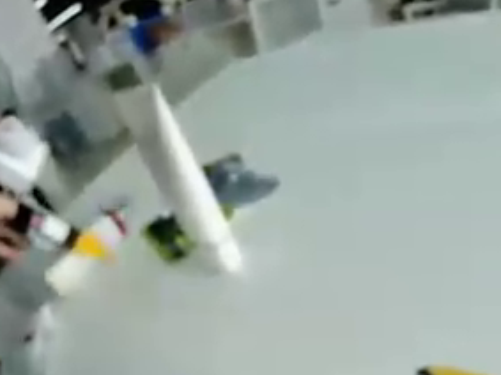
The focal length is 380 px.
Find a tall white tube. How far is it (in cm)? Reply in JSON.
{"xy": [169, 156], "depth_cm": 29.1}
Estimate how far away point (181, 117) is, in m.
0.85
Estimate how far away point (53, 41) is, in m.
4.18
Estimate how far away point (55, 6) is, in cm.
442.8
